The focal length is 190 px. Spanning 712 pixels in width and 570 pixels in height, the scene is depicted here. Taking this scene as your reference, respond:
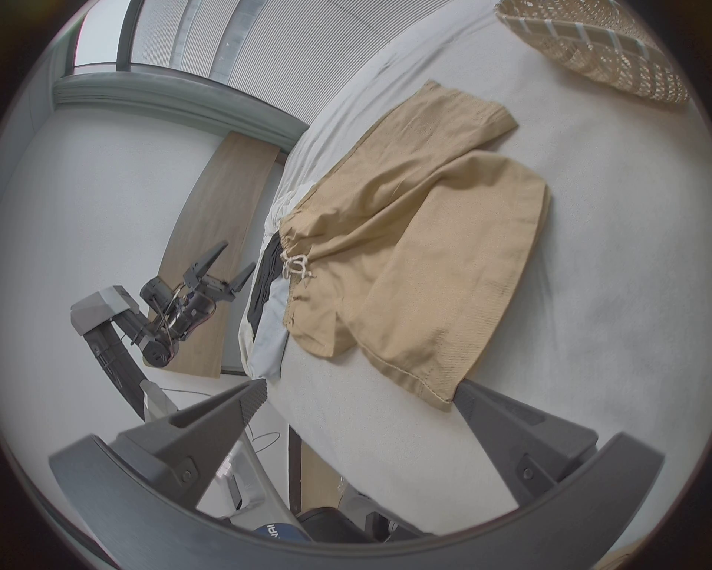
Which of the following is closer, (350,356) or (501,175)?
(501,175)

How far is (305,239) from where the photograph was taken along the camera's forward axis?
0.38 meters

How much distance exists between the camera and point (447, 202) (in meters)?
0.15

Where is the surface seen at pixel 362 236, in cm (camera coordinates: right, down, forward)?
(0.9, -6.4, 24.5)

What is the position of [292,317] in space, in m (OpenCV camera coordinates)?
(-0.135, 0.068, 0.394)

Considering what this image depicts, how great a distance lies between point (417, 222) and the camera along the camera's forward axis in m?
0.15

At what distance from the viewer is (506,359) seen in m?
0.11

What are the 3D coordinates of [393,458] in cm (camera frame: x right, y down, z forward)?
(3.8, 17.5, 15.3)

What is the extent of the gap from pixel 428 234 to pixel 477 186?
2.57 inches

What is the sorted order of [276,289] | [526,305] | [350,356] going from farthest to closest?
[276,289] → [350,356] → [526,305]

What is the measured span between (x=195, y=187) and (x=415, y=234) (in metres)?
1.27

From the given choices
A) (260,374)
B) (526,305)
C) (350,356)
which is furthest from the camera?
(260,374)

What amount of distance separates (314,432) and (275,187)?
4.527 feet

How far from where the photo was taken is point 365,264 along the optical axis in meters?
0.26

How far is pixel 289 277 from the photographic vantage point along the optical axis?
0.45 m

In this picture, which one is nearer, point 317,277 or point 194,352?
point 317,277

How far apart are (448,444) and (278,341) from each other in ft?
1.30

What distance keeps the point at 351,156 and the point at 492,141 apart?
31.0 centimetres

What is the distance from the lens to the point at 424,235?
14.4 centimetres

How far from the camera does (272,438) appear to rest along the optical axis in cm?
93.0

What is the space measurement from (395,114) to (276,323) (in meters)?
0.52

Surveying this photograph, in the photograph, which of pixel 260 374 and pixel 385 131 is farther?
pixel 260 374

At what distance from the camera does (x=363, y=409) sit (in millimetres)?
202
